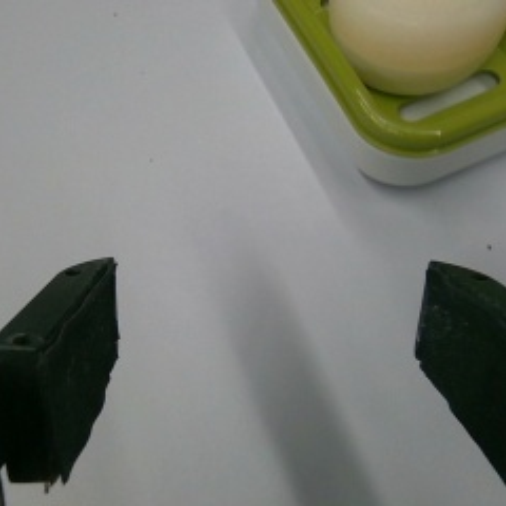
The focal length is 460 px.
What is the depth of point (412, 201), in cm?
17.6
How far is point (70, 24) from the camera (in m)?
0.245
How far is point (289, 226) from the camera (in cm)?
18.1
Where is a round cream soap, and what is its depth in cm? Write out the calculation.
Pixel: (418, 45)
Opposite edges: (340, 47), (494, 47)
Size in pixels = 494 - 340 = 154 px
True size ≈ 5.3 cm
Distance = focal length × true size / size in pixels = 460 × 5.3 / 154 = 15.8 cm
